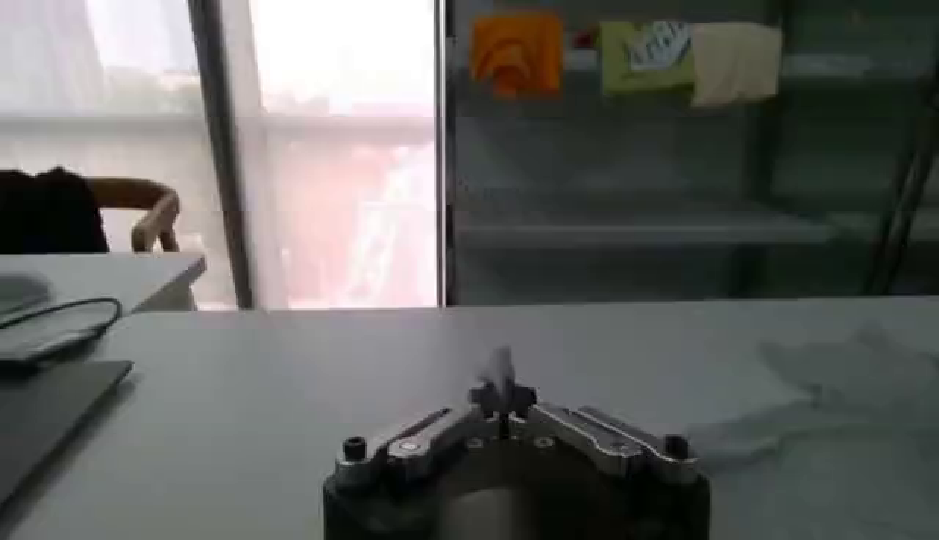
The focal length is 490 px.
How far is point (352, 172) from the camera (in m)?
1.556
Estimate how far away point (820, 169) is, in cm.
125.7
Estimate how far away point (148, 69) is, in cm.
146.4
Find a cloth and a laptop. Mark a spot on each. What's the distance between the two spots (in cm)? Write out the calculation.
Cloth: pixel (520, 38), depth: about 91.8 cm
Laptop: pixel (53, 399), depth: about 34.5 cm
Offset in the image plane: about 66.8 cm
Depth offset = 91.8 - 34.5 = 57.3 cm
Straight-line distance = sqrt(offset in the image plane^2 + depth offset^2) = sqrt(66.8^2 + 57.3^2) = 88.0 cm
